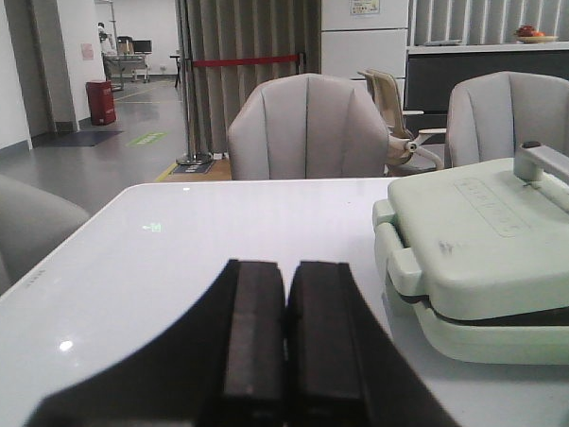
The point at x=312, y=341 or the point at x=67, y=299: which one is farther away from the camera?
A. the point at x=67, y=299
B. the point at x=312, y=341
A. the point at x=67, y=299
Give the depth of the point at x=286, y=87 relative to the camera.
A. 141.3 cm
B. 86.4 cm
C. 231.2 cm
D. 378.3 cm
A. 141.3 cm
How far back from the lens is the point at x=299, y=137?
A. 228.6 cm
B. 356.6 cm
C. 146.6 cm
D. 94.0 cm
C. 146.6 cm
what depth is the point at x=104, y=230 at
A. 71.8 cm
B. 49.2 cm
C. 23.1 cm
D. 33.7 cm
A. 71.8 cm
